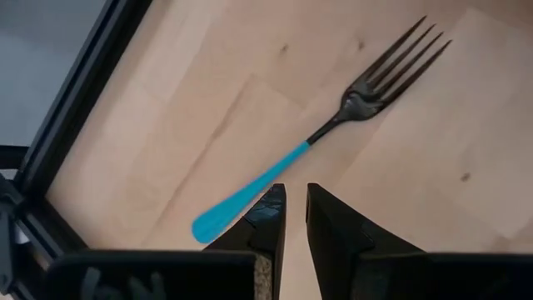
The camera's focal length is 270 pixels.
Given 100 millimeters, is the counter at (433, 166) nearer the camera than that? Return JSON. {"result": false}
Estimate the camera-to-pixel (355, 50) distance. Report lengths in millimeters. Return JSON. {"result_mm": 184}
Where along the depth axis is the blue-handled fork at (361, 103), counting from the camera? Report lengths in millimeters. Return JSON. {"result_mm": 179}
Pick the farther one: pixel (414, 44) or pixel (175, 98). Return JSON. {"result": "pixel (175, 98)"}
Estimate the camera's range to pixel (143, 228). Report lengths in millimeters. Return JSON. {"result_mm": 230}
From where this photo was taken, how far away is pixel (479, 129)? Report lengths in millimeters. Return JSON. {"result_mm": 159}
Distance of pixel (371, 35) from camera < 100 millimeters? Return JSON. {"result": false}
